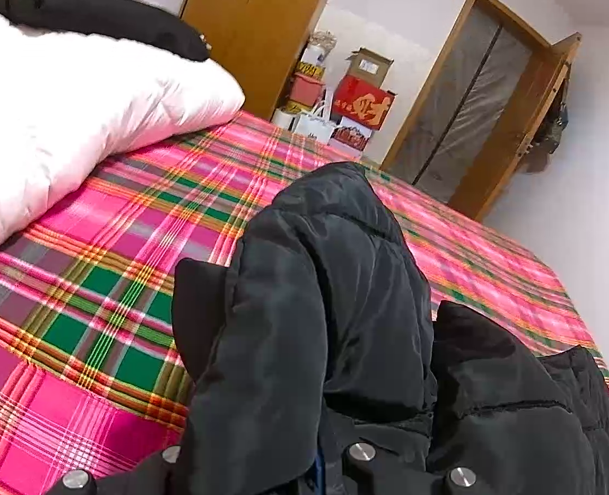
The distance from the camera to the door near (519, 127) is 76.8 inches.
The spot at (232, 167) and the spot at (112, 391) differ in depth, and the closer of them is the spot at (112, 391).
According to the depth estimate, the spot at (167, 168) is 21.5 inches from the camera.
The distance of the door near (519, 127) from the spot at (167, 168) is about 94.6 inches.
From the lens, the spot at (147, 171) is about 20.2 inches away.
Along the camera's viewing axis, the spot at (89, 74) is 13.5 inches out.
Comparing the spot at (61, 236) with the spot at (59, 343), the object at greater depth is the spot at (61, 236).
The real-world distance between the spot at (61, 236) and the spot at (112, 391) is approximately 8.2 inches.
